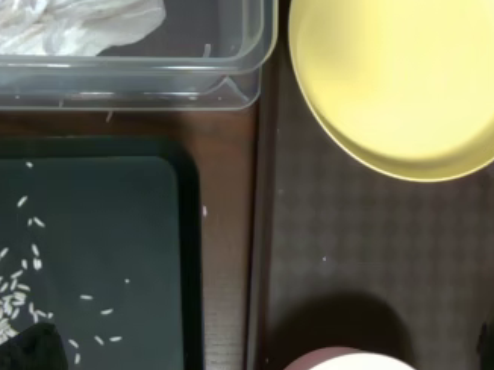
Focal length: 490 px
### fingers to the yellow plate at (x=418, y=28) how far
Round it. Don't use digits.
thirty centimetres

